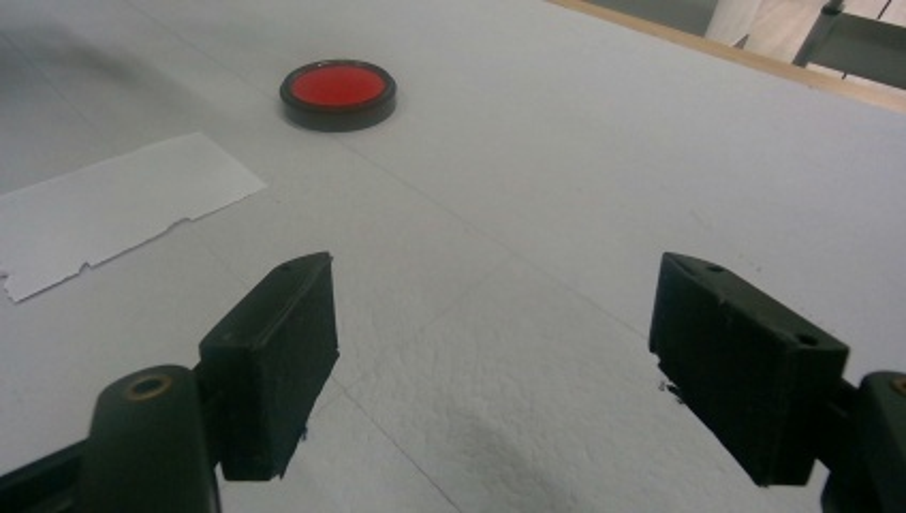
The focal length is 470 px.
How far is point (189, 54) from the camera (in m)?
0.326
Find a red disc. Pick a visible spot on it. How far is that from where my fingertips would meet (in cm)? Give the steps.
Where the fingertips would meet: pixel (489, 283), depth ≈ 11.2 cm
Red disc: pixel (334, 86), depth ≈ 27.9 cm
Forward = object depth − fingertip depth = 27.9 − 11.2 = 16.7 cm
Right of the fingertips ≈ -8.0 cm
Down from the fingertips ≈ -10.8 cm
Distance = √(forward² + right² + down²) = √(16.7² + (-8.0)² + (-10.8)²) = 21.4 cm
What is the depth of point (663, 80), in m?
0.334
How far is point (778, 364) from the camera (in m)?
0.067
